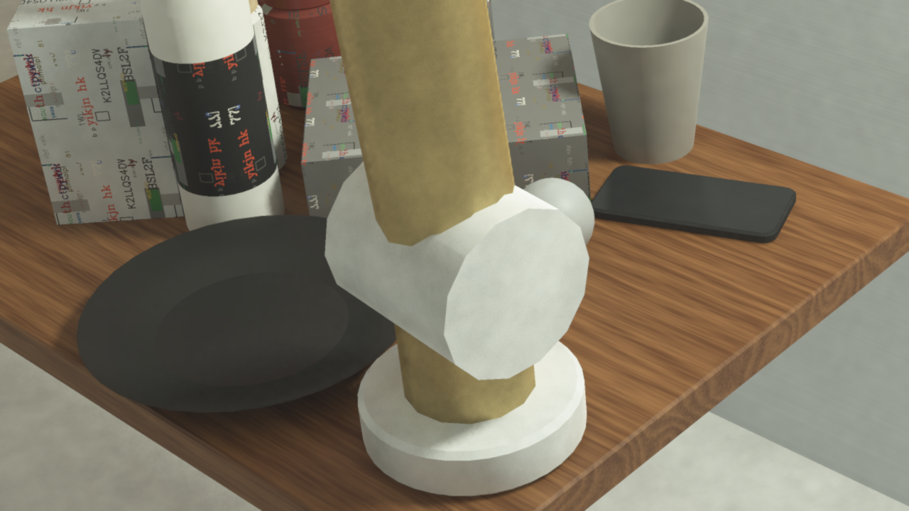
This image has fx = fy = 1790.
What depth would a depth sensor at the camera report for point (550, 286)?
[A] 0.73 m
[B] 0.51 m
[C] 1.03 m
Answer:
C
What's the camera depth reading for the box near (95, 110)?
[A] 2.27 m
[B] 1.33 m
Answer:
B
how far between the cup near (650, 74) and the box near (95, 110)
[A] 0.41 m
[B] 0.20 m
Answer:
A
